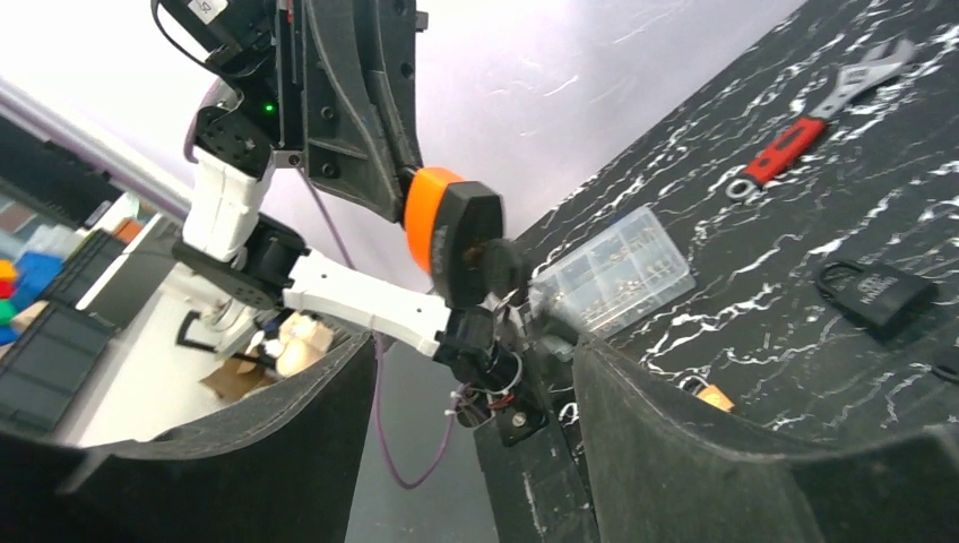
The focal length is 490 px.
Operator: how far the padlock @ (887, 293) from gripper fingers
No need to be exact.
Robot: 0.44m
